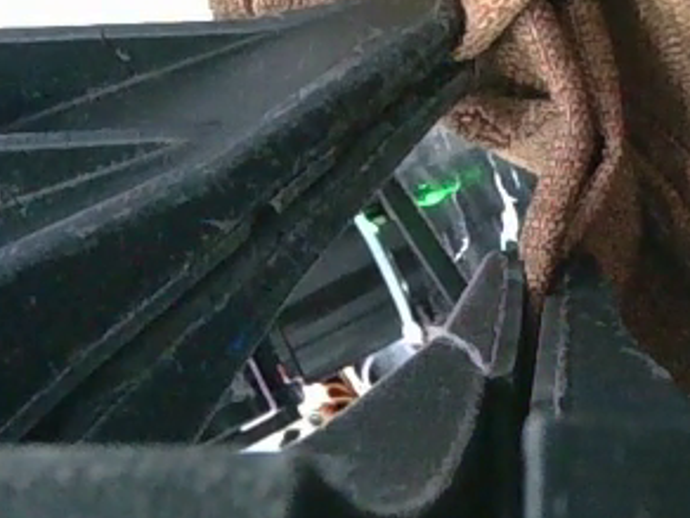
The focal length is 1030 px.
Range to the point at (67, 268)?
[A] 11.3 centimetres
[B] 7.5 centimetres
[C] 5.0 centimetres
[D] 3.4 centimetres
[A]
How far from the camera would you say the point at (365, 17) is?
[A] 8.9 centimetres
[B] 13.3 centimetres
[B]
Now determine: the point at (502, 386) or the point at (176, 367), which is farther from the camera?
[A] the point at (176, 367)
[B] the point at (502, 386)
[A]
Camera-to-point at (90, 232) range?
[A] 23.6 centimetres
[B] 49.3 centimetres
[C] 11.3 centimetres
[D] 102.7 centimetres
[C]
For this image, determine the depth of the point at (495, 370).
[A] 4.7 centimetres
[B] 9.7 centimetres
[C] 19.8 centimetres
[B]
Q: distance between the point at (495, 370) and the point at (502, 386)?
0.3 centimetres
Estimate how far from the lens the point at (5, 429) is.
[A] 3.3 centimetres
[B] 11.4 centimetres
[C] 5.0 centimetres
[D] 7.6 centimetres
[B]
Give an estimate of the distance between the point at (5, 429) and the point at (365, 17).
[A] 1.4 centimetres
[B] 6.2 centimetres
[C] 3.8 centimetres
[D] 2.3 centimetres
[B]
